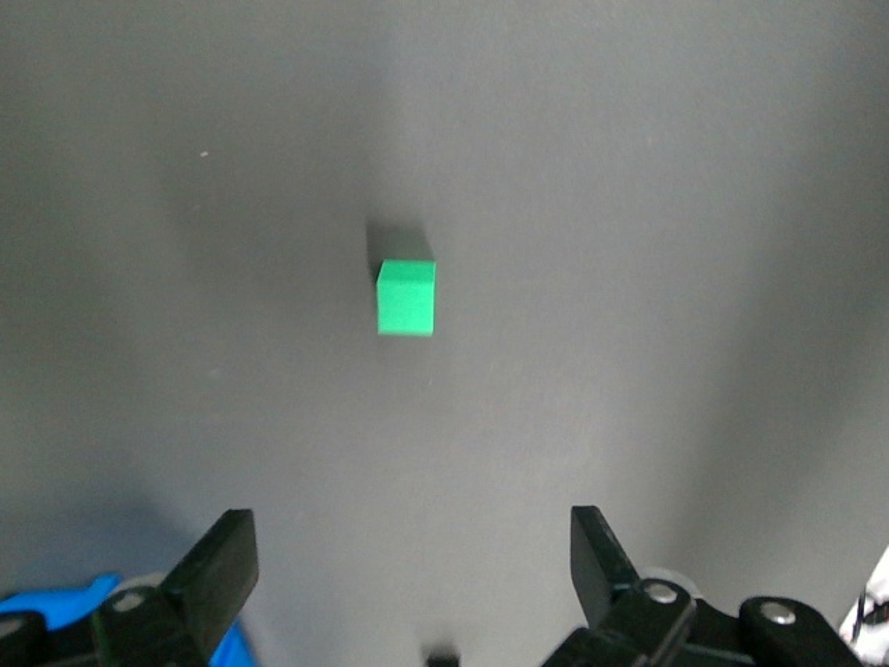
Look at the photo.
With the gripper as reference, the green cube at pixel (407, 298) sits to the left.
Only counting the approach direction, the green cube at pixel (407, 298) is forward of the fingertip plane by 6.7 inches.
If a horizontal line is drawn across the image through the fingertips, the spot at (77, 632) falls below it.
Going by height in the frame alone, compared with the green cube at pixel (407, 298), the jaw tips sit lower.
